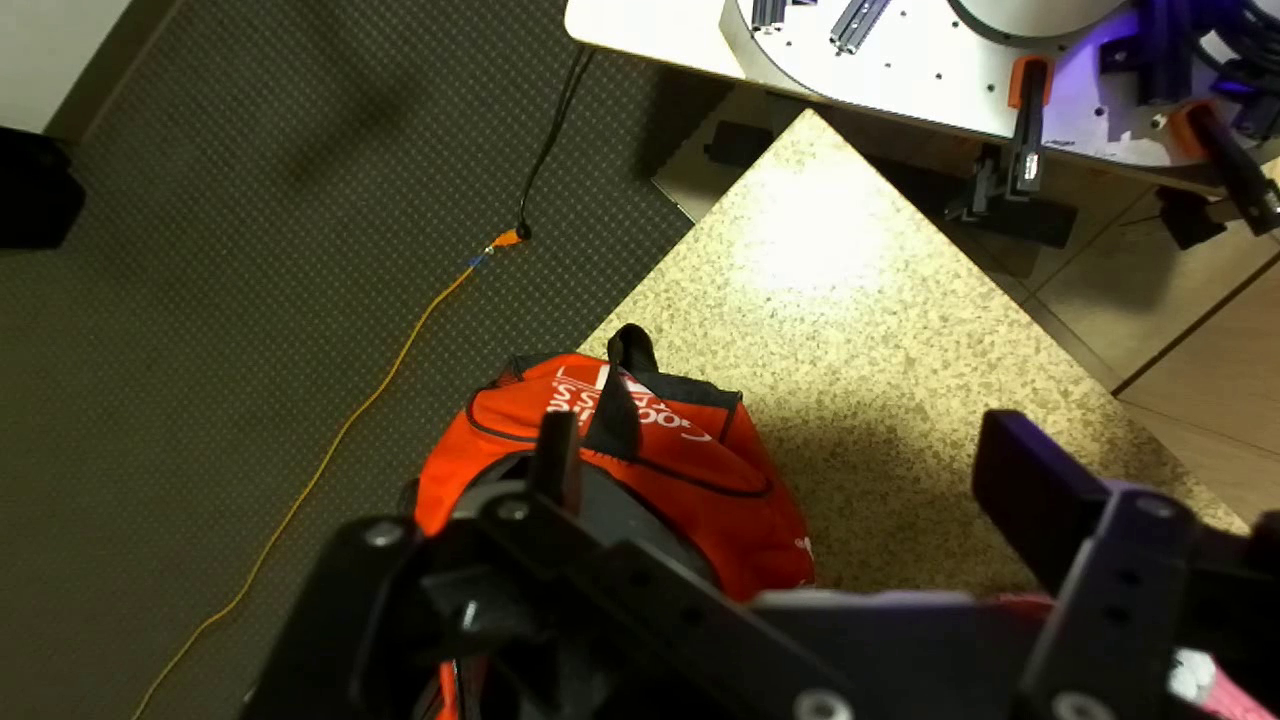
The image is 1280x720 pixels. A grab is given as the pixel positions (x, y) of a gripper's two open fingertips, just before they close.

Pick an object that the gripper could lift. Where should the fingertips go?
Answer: [[997, 129], [1052, 129]]

